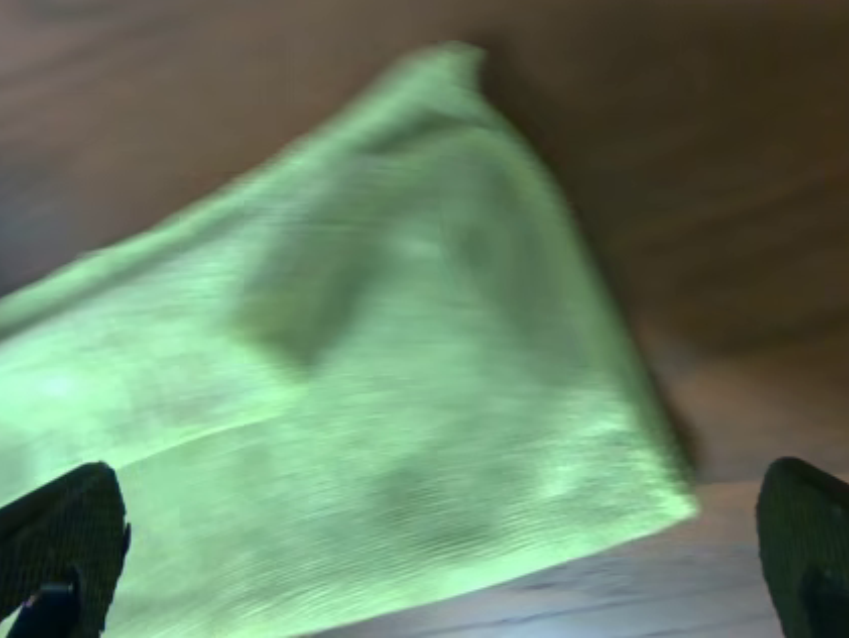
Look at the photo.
[request] How far forward until the jaws are level with the cloth at column 337, row 364? No need to be exact.
[reply] Approximately 8 cm.
[request] Looking at the gripper, is the cloth at column 337, row 364 off to its left or its right?
[reply] Left.
